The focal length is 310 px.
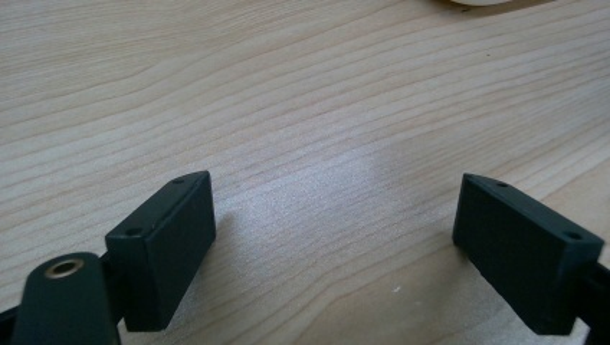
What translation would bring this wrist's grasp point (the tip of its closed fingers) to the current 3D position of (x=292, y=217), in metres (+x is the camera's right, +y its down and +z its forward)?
(-0.014, 0.009, 0.000)

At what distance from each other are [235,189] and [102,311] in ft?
0.237

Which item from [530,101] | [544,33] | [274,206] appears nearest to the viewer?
[274,206]

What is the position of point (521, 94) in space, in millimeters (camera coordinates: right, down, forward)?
(97, -35, 139)

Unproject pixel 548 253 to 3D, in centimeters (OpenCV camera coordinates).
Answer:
(4.9, 1.6, 6.2)

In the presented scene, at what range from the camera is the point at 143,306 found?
62 millimetres

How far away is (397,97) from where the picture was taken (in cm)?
13.8

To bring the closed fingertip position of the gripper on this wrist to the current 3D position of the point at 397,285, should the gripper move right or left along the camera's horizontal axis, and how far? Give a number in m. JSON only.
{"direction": "right", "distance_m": 0.021}

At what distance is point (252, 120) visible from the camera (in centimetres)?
13.2

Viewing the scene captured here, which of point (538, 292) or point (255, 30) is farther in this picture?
point (255, 30)

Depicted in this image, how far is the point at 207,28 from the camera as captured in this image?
15.6 cm

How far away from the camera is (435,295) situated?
0.338 ft

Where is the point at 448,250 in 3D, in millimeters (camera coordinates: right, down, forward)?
(50, 27, 109)

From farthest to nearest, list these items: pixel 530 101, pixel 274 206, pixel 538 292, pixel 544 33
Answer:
pixel 544 33 > pixel 530 101 > pixel 274 206 > pixel 538 292

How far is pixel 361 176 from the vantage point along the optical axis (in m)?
0.121

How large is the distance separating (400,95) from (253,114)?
0.065 metres

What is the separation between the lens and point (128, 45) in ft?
0.491

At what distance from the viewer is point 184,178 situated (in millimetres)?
87

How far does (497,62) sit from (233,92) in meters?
0.124

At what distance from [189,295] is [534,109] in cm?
15.7

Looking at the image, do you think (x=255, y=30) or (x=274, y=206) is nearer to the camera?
(x=274, y=206)

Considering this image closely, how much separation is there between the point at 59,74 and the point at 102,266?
124mm

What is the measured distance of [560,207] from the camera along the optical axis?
0.115 metres

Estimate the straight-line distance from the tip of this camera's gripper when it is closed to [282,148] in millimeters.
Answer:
28

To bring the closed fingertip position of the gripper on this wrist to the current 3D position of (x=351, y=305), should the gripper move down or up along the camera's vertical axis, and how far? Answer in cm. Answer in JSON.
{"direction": "down", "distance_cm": 3.6}

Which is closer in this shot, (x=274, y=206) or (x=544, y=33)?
(x=274, y=206)
